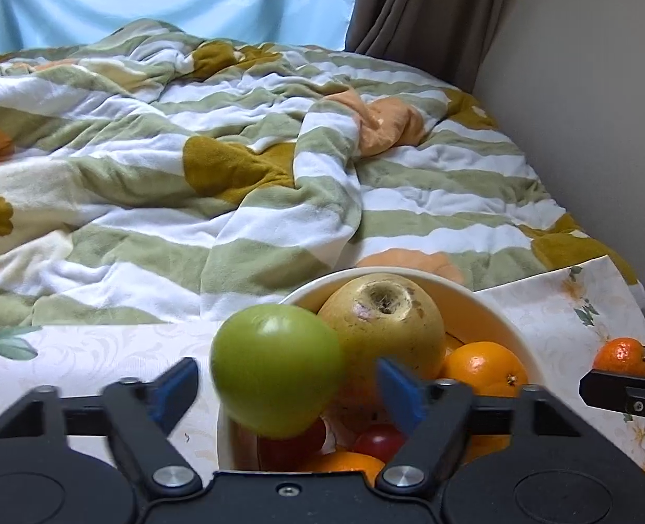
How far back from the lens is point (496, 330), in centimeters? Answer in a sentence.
Measured from the camera, point (496, 330) is 22.5 centimeters away.
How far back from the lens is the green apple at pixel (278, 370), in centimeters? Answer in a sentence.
Measured from the camera, the green apple at pixel (278, 370) is 13.2 centimeters away.
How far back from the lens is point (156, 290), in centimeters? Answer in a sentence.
Measured from the camera, point (156, 290) is 40.3 centimeters away.
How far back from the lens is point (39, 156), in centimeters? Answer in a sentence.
Measured from the camera, point (39, 156) is 50.1 centimeters away.
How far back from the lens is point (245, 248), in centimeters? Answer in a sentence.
Measured from the camera, point (245, 248) is 42.9 centimeters away.
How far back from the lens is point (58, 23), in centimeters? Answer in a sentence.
Measured from the camera, point (58, 23) is 85.7 centimeters away.
